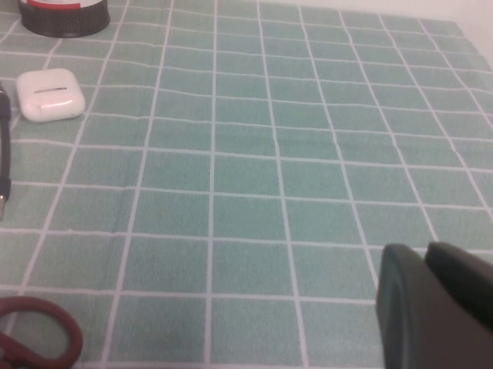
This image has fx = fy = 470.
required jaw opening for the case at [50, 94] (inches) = 2
